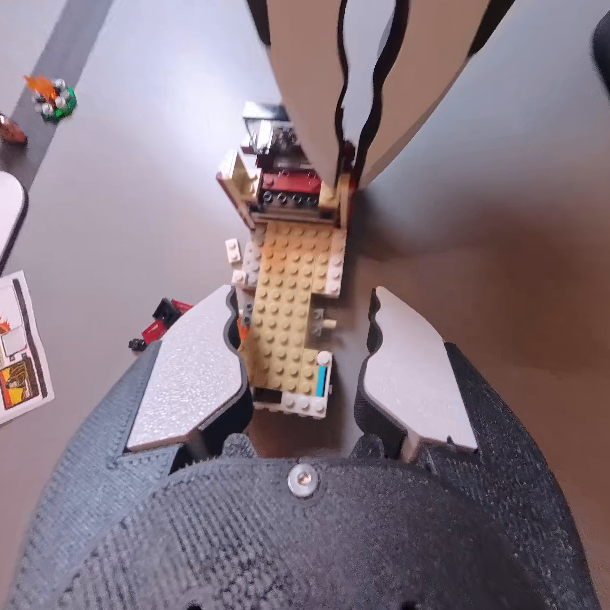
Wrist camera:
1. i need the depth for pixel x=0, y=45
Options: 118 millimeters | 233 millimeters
233 millimeters
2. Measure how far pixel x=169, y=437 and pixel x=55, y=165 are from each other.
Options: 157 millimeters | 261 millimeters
261 millimeters
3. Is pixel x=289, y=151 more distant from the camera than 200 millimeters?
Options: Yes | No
No
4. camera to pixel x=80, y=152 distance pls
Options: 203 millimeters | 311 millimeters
203 millimeters
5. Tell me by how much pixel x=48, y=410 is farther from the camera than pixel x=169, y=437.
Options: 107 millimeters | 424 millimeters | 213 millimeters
107 millimeters
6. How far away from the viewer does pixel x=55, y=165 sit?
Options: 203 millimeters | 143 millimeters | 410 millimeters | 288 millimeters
203 millimeters
